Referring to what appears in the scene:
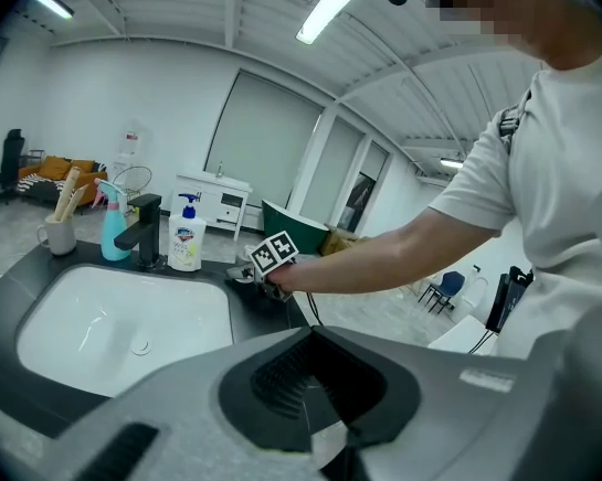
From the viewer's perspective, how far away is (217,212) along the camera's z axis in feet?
7.195

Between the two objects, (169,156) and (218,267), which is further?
(169,156)

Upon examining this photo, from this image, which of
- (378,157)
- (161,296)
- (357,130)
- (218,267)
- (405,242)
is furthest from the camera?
(378,157)

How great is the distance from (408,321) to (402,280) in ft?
7.843

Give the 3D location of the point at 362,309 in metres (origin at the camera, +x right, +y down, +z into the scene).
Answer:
(0.771, 0.859, 1.902)

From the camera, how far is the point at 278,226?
96.89 inches

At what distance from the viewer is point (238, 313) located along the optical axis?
34.3 cm

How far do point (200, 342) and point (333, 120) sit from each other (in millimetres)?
3485

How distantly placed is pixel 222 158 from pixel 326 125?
1892mm

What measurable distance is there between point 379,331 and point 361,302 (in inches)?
19.28

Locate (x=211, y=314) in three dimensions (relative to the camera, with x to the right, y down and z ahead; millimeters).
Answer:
(-193, 159, 315)

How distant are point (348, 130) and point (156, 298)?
377.1cm

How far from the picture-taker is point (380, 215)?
3.925 meters

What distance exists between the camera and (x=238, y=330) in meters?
0.302

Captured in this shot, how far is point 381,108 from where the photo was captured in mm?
2371

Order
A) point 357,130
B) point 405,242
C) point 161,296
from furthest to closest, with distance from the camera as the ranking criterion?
1. point 357,130
2. point 161,296
3. point 405,242

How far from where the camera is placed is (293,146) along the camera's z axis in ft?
9.121

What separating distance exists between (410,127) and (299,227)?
286.9cm

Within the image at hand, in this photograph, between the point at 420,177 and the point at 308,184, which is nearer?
the point at 308,184

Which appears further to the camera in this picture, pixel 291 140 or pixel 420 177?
pixel 420 177

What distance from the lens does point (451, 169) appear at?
2955mm

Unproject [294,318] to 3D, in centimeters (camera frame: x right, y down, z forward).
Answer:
(-1.7, 19.5, 39.2)

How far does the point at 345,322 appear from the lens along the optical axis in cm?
157.2
